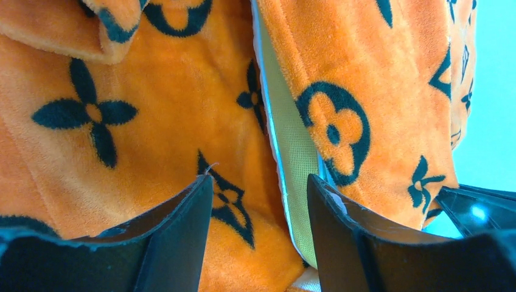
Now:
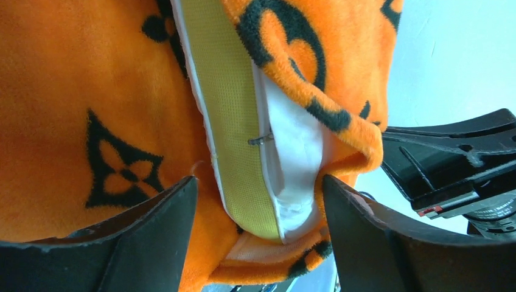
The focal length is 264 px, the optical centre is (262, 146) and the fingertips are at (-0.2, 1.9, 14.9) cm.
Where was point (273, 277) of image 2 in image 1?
out of view
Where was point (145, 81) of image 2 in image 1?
[234, 134]
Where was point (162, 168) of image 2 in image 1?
[244, 199]
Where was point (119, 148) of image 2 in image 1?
[216, 178]
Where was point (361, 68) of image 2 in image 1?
[405, 128]
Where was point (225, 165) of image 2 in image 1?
[293, 201]
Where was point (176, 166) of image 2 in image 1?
[254, 200]
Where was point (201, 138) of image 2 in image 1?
[274, 182]
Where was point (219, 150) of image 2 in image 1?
[289, 188]
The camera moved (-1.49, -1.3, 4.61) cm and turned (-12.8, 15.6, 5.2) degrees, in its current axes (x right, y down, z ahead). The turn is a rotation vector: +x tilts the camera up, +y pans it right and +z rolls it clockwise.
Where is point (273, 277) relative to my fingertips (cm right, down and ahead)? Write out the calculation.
Match in image 1: out of view, so can't triangulate
Depth ~ 16.1 cm
Right of the camera = (x - centre x) * depth / focal length = (273 - 262) * 16.1 / 264 = 0.7 cm
Down from the camera = (y - centre y) * depth / focal length = (277 - 146) * 16.1 / 264 = 8.0 cm
Offset = (right, down, depth) - fingertips = (0.7, 8.0, 16.1) - (-0.2, 1.9, 14.9) = (0.9, 6.1, 1.2) cm
If I closed now, would that point be between the fingertips? no
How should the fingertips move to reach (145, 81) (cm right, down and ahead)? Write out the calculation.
Match in image 1: (234, 134)
Lens distortion: small
Without the rotation = (234, 134) rotated by (12.8, -15.6, -5.2) degrees = (150, 76)
Shift in x = 150 - 145 = 5 px, too small to triangulate
Depth ~ 13.6 cm
Right of the camera = (x - centre x) * depth / focal length = (145 - 262) * 13.6 / 264 = -6.0 cm
Down from the camera = (y - centre y) * depth / focal length = (81 - 146) * 13.6 / 264 = -3.3 cm
Offset = (right, down, depth) - fingertips = (-6.0, -3.3, 13.6) - (-0.2, 1.9, 14.9) = (-5.8, -5.2, -1.3) cm
If I closed now, would that point be between the fingertips? no
